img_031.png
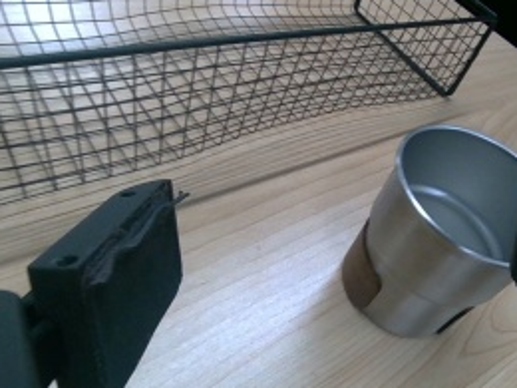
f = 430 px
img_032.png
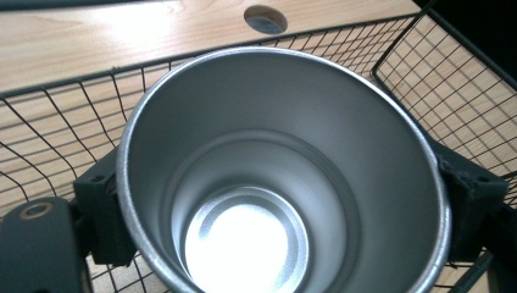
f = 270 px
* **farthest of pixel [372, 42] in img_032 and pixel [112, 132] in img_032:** pixel [372, 42] in img_032
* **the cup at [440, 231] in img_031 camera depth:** 151 mm
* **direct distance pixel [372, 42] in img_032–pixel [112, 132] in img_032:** 286 mm
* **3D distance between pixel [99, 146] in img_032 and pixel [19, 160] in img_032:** 44 mm
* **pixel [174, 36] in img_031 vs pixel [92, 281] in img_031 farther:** pixel [174, 36] in img_031
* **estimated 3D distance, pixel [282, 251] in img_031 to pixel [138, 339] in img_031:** 155 mm
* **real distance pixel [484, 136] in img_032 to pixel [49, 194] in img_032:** 381 mm
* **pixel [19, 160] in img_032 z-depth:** 164 mm
